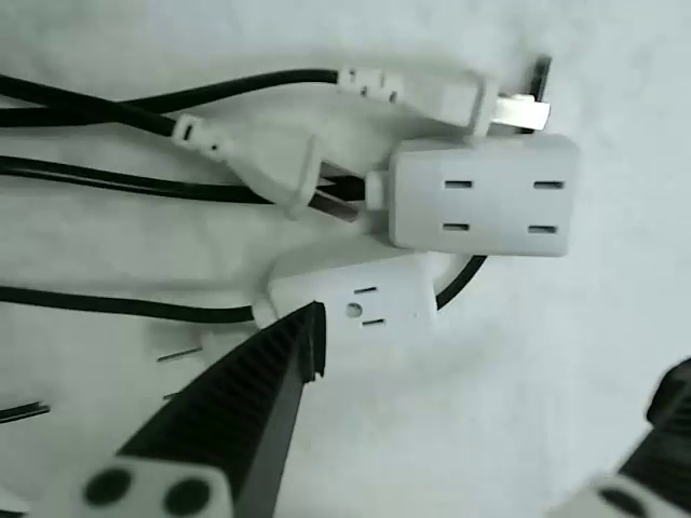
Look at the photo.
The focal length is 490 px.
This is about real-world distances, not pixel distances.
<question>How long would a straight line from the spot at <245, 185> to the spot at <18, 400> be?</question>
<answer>roughly 14.2 cm</answer>
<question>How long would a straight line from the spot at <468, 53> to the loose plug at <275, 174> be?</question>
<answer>roughly 6.0 cm</answer>
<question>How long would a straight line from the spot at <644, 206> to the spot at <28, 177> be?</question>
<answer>roughly 18.2 cm</answer>
